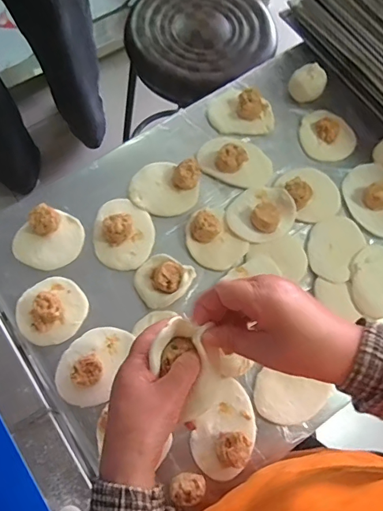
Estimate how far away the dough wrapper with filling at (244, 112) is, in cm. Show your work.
Endpoints: (205, 112), (273, 112)
Physical span ≈ 10.4 cm
Apparent span = 273 − 205 = 68 px
Focal length ≈ 430 px
Depth = focal length × physical span ÷ apparent span = 430 × 10.4 ÷ 68 = 65.8 cm
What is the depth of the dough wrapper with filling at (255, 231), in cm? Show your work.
Endpoints: (225, 214), (296, 214)
Physical span ≈ 10.2 cm
Apparent span = 296 − 225 = 71 px
Depth = focal length × physical span ÷ apparent span = 430 × 10.2 ÷ 71 = 61.8 cm
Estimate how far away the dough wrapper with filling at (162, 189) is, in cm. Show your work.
Endpoints: (128, 189), (199, 189)
Physical span ≈ 10.3 cm
Apparent span = 199 − 128 = 71 px
Depth = focal length × physical span ÷ apparent span = 430 × 10.3 ÷ 71 = 62.4 cm
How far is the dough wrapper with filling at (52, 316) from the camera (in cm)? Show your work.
Endpoints: (15, 310), (89, 310)
Physical span ≈ 9.7 cm
Apparent span = 89 − 15 = 74 px
Depth = focal length × physical span ÷ apparent span = 430 × 9.7 ÷ 74 = 56.4 cm
